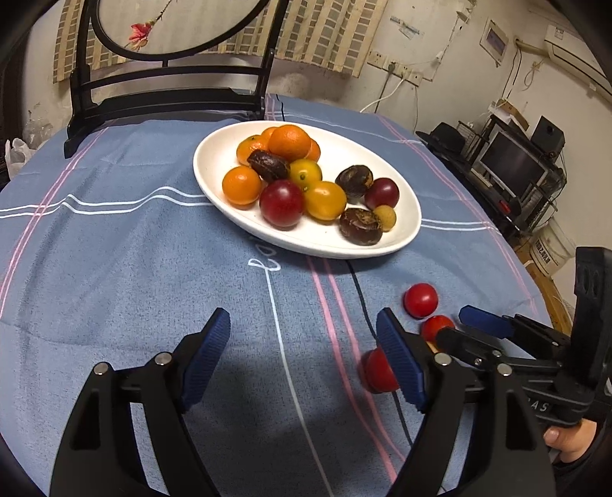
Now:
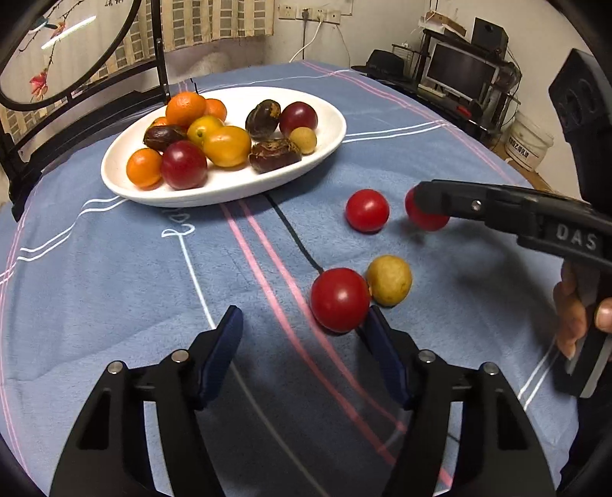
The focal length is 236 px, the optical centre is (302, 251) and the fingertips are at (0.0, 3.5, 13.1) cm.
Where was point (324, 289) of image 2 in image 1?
[377, 357]
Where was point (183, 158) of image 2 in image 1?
[289, 199]
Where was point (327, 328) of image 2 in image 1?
[373, 387]
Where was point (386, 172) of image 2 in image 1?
[437, 265]
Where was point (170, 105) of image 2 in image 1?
[279, 132]
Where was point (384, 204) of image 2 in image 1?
[436, 300]
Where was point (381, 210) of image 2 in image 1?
[433, 304]
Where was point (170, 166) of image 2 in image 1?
[276, 201]
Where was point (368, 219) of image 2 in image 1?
[421, 308]
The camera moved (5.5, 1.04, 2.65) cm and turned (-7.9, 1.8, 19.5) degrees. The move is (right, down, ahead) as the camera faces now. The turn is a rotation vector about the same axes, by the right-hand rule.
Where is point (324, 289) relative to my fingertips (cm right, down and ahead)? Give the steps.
In image 1: (377, 357)
Lens distortion: too large to triangulate
Estimated depth ~ 11.0 cm
Right of the camera = (x - centre x) * depth / focal length = (324 - 302) * 11.0 / 236 = 1.0 cm
Down from the camera = (y - centre y) * depth / focal length = (289 - 251) * 11.0 / 236 = 1.8 cm
From the fingertips = (right, down, depth) - fingertips = (1.0, 1.8, 11.0) - (0.0, 3.5, 13.1) = (1.0, -1.7, -2.1) cm
Between the fingers? no
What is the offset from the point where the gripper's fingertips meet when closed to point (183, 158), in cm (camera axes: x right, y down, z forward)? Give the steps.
In image 1: (289, 199)
Lens distortion: too large to triangulate
Estimated depth ~ 14.7 cm
Right of the camera ~ -8.7 cm
Down from the camera ~ -6.8 cm
From the fingertips = (right, down, depth) - fingertips = (-8.7, -6.8, 14.7) - (0.0, 3.5, 13.1) = (-8.7, -10.3, 1.6) cm
Between the fingers? no
